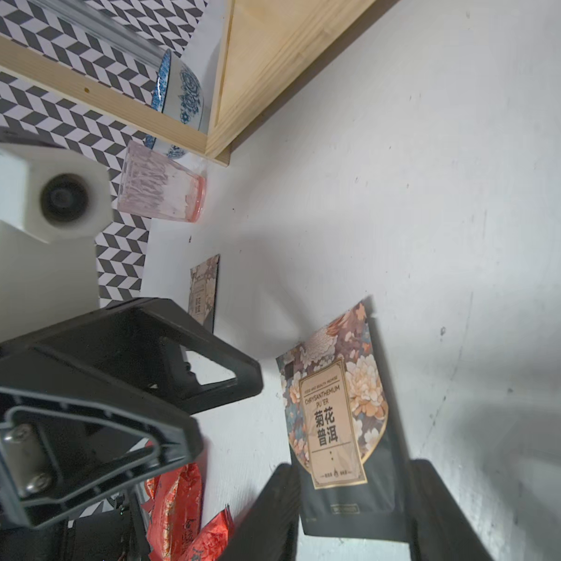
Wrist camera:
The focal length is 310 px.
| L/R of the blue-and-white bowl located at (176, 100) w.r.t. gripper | left |
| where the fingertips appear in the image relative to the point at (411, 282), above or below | below |
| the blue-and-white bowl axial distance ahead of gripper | 32.0 cm |
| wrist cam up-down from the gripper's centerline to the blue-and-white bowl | up: 11.0 cm |
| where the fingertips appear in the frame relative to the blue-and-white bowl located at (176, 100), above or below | below |
